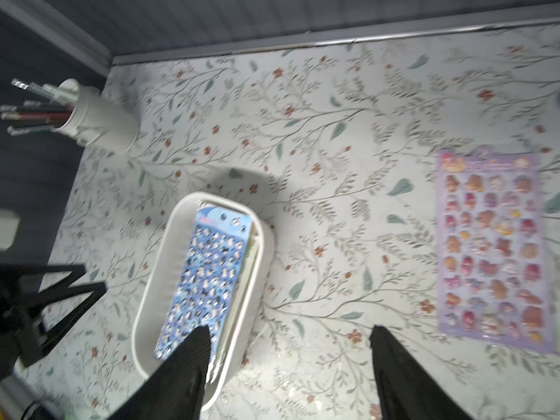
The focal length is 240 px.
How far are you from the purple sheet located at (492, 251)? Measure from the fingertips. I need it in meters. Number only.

0.275

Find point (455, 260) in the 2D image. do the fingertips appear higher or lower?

lower

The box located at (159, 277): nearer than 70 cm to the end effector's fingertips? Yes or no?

yes

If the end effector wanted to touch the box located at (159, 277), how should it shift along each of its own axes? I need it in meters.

left 0.196, down 0.152 and forward 0.201

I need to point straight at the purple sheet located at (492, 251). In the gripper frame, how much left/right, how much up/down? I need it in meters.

right 0.219 and down 0.070

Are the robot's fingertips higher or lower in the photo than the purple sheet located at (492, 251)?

lower

